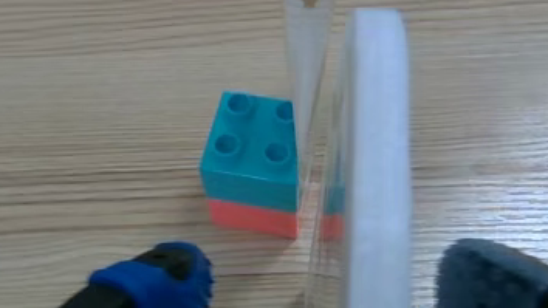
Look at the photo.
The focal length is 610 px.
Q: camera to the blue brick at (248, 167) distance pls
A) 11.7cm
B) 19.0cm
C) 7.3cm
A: B
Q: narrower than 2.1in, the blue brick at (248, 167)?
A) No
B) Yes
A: B
